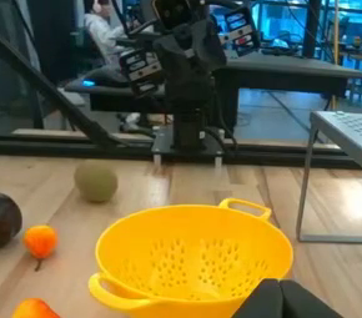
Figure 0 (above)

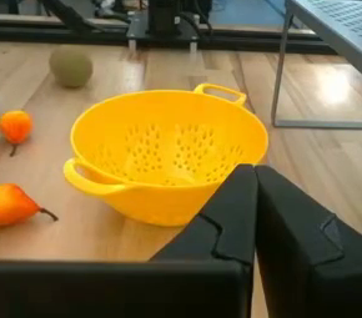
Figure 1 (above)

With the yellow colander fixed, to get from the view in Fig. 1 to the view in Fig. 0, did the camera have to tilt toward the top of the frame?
yes
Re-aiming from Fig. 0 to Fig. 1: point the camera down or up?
down
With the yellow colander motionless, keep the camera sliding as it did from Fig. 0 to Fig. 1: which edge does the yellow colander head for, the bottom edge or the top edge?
the top edge
